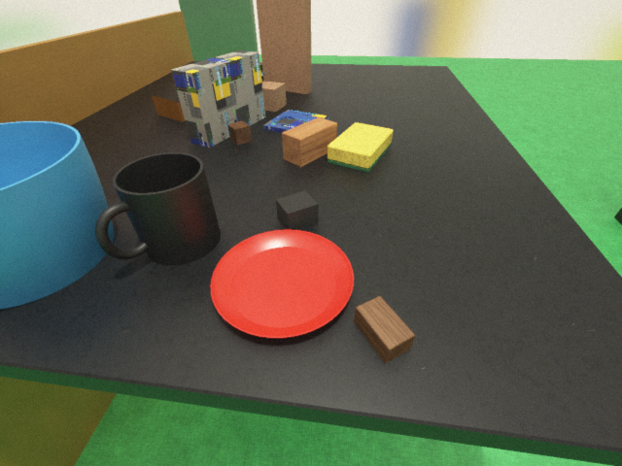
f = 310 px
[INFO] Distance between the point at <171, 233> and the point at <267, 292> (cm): 11.5 centimetres
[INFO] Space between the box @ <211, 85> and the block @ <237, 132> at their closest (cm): 1.0 centimetres
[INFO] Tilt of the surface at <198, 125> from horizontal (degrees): 89°
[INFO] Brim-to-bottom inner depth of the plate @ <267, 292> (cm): 1.1 centimetres
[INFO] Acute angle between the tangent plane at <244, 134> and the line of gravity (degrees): 0°
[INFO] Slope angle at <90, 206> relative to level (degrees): 84°
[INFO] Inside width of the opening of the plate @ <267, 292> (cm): 14.0 centimetres
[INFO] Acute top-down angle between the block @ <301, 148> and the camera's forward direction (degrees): 43°
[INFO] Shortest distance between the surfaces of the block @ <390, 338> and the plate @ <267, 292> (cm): 1.1 centimetres
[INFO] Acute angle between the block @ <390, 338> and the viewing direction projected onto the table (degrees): 28°
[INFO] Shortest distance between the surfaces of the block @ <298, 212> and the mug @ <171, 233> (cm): 7.4 centimetres
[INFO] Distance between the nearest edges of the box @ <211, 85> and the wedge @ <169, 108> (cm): 9.4 centimetres
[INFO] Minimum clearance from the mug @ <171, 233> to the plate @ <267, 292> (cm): 3.0 centimetres
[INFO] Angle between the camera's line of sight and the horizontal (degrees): 40°
